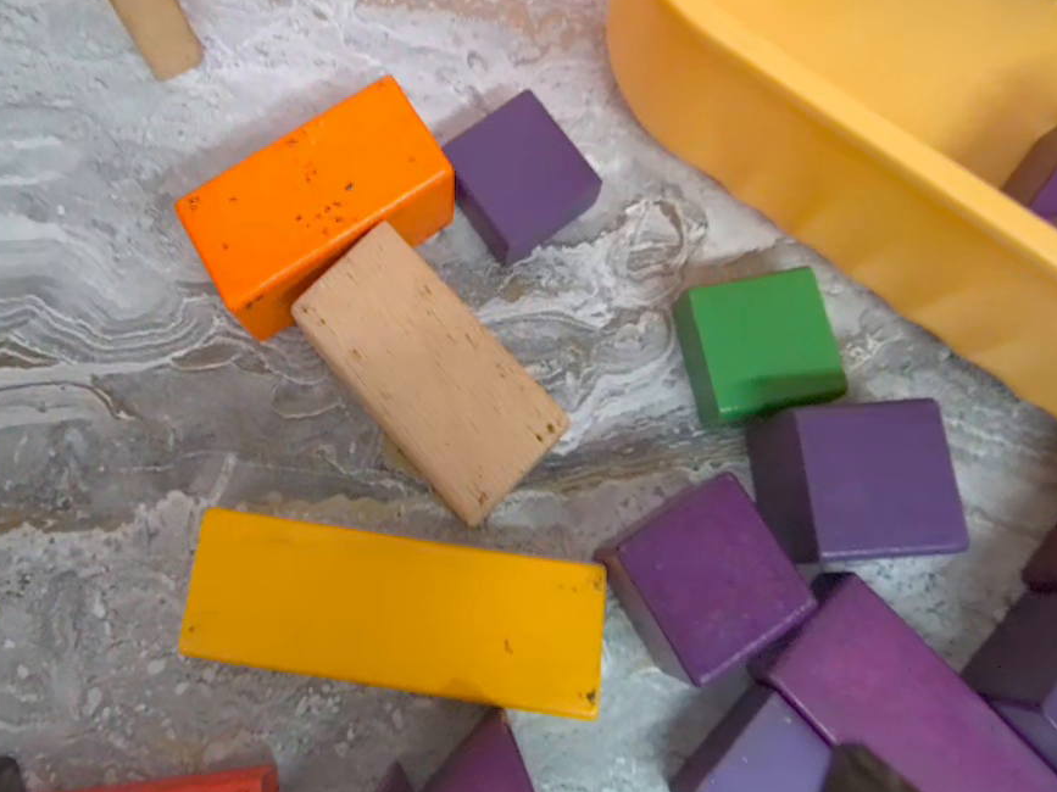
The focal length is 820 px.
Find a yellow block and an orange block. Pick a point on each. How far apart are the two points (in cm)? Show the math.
Yellow block: pixel (333, 602), depth: about 17.8 cm
Orange block: pixel (284, 211), depth: about 18.6 cm
Offset in the image plane: about 8.1 cm
Depth offset = 18.6 - 17.8 = 0.8 cm
Total distance = sqrt(offset in the image plane^2 + depth offset^2) = sqrt(8.1^2 + 0.8^2) = 8.1 cm
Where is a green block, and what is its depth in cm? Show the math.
Position in the image: (756, 333)
Opposite edges: (687, 363), (830, 327)
Apparent span = sqrt((830 - 687)^2 + (363 - 327)^2) = 147 px
True span: about 3.3 cm
Depth = focal length * true span / apparent span = 820 * 3.3 / 147 = 18.4 cm
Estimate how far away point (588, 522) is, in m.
0.195
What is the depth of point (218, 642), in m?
0.176
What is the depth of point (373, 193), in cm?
18.7
